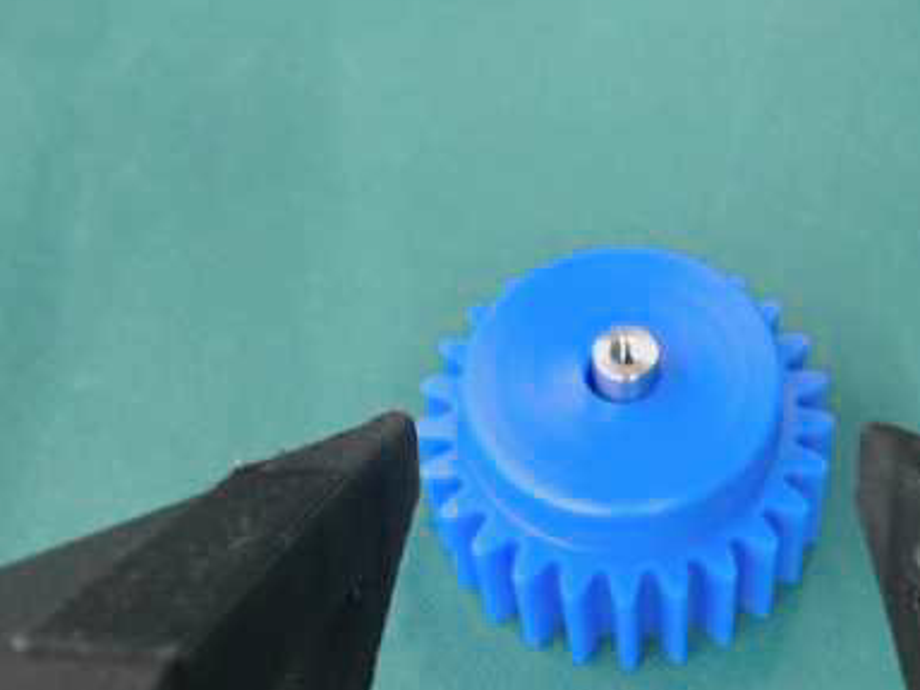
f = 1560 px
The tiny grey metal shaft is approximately 0.5 in in width.
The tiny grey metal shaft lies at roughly 11.1 in from the camera.
